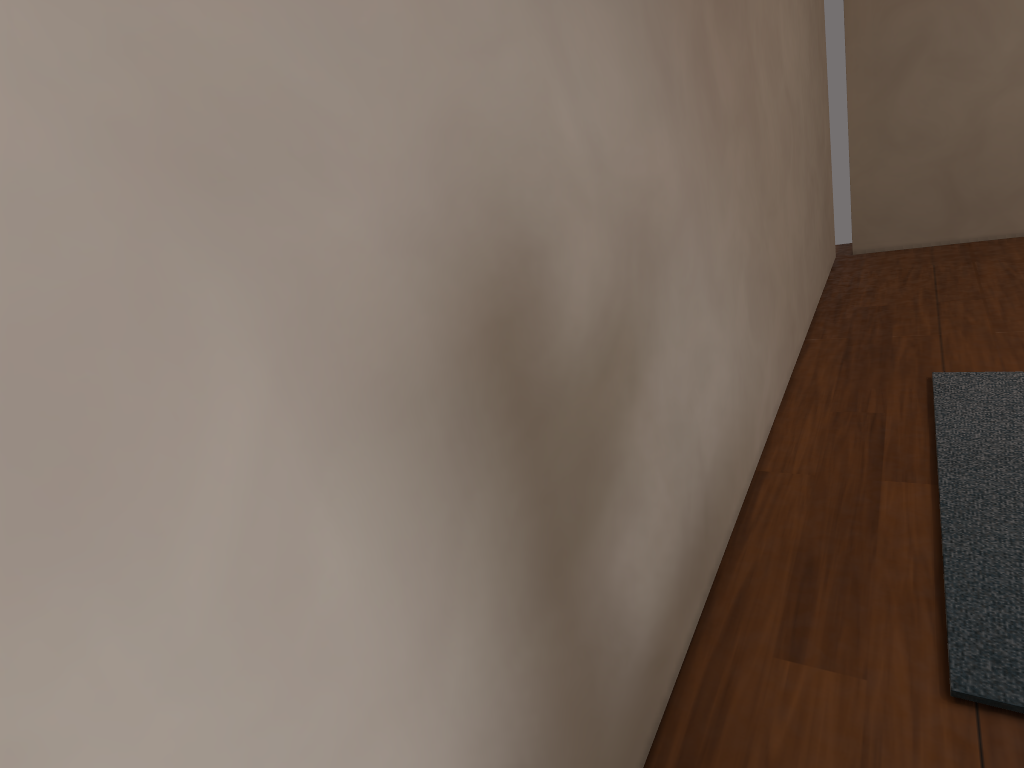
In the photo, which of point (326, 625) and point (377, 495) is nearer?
point (326, 625)

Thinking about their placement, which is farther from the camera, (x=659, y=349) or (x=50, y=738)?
(x=659, y=349)

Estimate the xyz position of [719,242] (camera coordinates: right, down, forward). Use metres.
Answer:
(0.570, -0.389, 1.616)

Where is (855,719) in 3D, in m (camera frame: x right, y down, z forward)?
(0.671, 0.655, 1.149)

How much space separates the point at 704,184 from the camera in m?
1.500

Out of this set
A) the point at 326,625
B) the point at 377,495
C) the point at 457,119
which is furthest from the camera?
the point at 457,119

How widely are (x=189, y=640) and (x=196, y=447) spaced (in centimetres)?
14.2

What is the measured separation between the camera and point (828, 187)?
3.689 metres

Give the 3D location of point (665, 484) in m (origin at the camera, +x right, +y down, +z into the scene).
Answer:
(0.330, 0.216, 1.265)

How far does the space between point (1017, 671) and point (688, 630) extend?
0.616m

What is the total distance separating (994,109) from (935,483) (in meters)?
2.861

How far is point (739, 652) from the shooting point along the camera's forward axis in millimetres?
1351

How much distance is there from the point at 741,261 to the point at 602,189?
988 millimetres

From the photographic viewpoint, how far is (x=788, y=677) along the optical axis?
1265 mm

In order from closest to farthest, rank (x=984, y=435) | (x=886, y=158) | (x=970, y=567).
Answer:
(x=970, y=567) → (x=984, y=435) → (x=886, y=158)

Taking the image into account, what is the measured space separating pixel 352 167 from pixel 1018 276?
3632mm

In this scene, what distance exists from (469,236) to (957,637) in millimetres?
1320

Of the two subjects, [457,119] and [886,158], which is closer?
[457,119]

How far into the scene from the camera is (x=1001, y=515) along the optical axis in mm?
1510

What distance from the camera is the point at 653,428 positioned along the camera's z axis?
1.206 metres

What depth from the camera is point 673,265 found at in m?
1.306

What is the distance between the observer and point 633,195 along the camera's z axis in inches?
44.07

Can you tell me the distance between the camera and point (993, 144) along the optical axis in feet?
11.105
